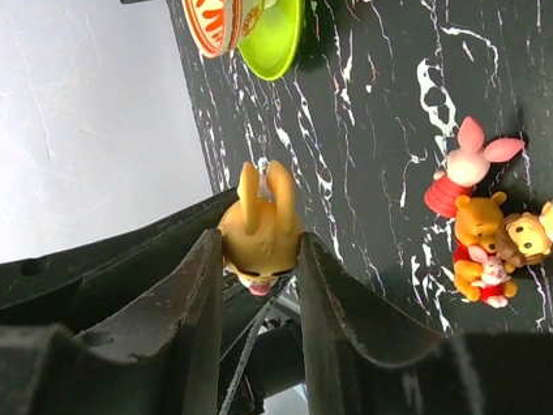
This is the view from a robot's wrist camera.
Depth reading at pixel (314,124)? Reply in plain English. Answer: Close to 0.410m.
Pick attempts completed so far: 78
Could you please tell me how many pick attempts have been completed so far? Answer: 78 pick attempts
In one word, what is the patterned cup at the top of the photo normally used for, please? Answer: Drinking
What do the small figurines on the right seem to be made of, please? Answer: They seem to be made of plastic or vinyl.
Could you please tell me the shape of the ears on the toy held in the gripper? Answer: Long and rounded
